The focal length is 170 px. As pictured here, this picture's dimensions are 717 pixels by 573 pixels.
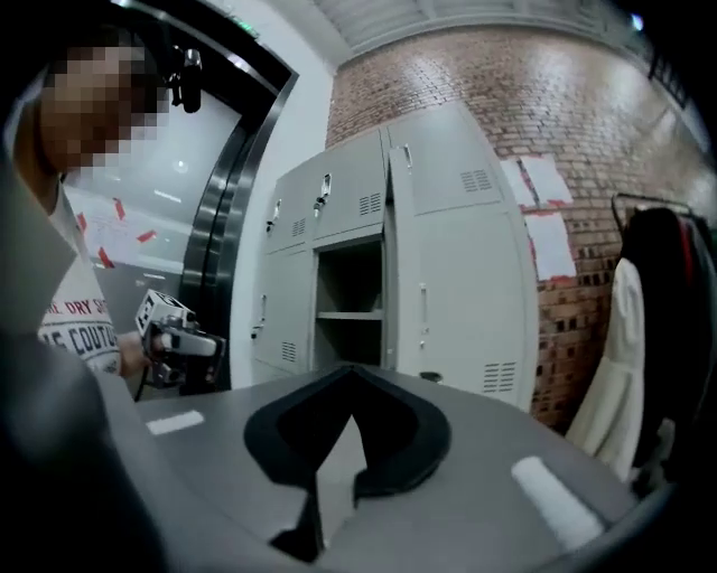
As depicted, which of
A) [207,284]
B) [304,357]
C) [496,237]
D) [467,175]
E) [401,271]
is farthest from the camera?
[207,284]

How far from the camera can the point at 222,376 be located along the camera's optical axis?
0.50m

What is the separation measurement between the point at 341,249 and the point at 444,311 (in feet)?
1.18

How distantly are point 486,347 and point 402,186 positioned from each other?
1.105 ft

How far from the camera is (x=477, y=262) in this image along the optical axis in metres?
0.32

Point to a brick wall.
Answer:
(560, 123)

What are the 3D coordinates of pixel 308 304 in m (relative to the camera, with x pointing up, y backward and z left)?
(-0.066, -0.519, 0.156)

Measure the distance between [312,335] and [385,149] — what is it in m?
0.66

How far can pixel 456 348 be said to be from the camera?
0.31 m

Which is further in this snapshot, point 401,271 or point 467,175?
point 467,175

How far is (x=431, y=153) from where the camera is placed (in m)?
0.40

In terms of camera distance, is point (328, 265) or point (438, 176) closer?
point (438, 176)

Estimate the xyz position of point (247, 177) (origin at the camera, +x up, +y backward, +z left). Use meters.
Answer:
(0.508, -0.640, 0.528)

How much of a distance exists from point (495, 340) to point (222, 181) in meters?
1.30

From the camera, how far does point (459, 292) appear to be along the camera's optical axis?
326 millimetres

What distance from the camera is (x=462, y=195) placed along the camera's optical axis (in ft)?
1.14

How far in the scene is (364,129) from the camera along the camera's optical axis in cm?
109.4

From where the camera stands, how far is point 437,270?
355mm
